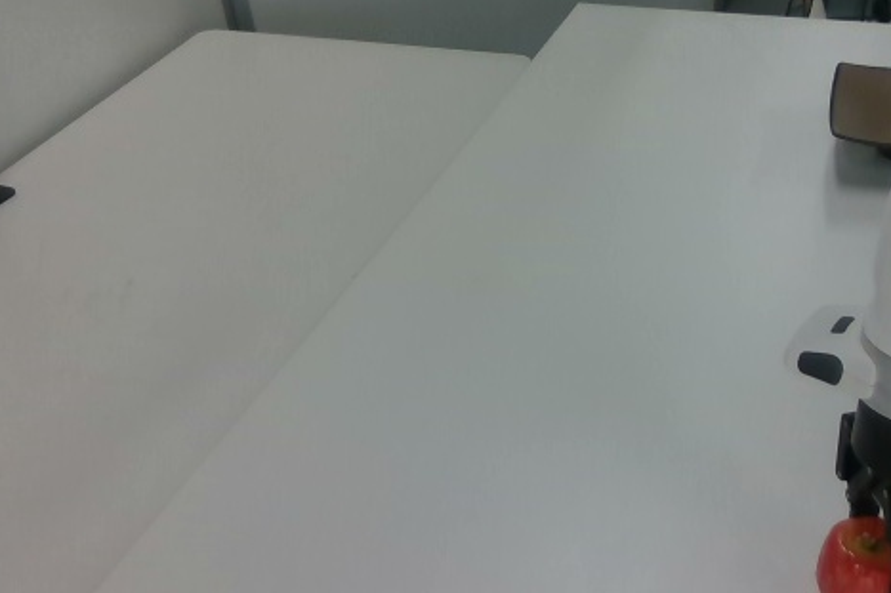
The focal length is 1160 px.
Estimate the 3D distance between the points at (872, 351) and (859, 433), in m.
0.08
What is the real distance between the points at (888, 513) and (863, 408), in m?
0.09
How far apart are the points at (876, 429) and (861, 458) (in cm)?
3.3
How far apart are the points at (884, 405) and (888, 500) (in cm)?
9.4
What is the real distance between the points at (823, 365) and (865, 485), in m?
0.13
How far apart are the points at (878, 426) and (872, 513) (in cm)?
15.2
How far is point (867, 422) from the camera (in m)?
0.78
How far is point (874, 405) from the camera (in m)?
0.76
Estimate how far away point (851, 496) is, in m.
0.88
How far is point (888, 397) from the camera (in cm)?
74.3
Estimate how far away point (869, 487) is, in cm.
86.2
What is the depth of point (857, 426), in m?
0.80
